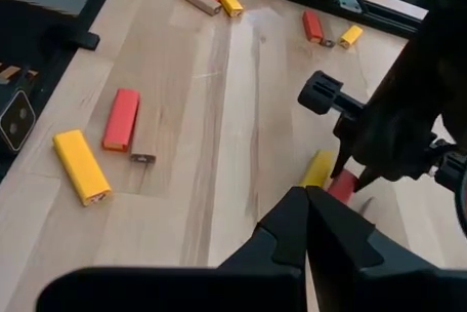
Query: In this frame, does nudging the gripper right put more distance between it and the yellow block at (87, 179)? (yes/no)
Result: Yes
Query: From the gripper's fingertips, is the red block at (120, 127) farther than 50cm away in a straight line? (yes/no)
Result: No
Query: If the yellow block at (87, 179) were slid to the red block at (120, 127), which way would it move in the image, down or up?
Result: Up
